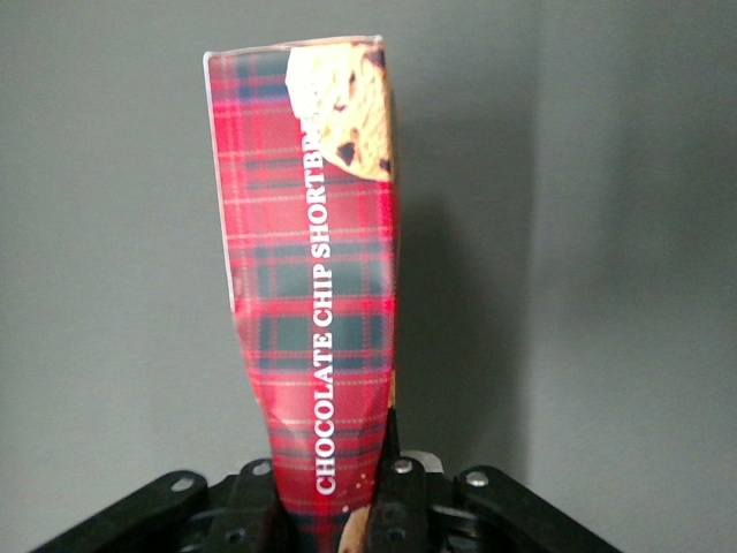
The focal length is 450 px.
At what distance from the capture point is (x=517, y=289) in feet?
0.670

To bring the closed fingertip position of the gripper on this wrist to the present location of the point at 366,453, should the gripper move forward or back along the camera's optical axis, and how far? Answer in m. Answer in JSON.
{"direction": "back", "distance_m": 0.058}

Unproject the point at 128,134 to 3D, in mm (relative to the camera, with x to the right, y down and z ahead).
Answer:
(-138, -84, 251)

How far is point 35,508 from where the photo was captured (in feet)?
1.032

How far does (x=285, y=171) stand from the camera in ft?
0.315

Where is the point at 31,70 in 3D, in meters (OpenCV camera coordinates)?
(-0.201, -0.125, 0.263)

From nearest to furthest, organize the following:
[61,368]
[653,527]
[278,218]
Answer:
[278,218] → [653,527] → [61,368]

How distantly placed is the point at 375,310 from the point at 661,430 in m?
0.169

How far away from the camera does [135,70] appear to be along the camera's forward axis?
0.799 ft

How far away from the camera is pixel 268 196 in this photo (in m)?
0.098

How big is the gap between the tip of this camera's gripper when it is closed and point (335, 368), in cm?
6.9

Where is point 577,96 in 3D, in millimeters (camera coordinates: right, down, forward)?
(86, -78, 187)

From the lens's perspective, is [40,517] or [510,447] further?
[40,517]

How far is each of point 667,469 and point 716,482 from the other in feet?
0.062

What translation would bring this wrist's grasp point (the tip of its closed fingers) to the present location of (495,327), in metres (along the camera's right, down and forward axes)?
(0.070, -0.031, 0.046)

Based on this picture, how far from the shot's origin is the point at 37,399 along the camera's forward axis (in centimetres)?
29.9

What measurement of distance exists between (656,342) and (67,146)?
330 millimetres

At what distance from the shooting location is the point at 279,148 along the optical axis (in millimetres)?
94

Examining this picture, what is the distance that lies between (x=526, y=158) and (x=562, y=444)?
0.133 metres

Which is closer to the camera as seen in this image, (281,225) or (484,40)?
(281,225)

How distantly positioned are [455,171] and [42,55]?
0.820ft

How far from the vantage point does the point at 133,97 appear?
247mm

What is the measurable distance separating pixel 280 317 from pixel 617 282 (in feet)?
0.513

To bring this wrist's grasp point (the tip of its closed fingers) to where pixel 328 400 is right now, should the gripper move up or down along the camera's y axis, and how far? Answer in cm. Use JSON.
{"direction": "up", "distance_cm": 2.5}

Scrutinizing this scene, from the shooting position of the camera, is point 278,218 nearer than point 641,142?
Yes

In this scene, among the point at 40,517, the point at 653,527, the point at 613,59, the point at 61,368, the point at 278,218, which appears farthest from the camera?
the point at 40,517

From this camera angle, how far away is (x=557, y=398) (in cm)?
20.6
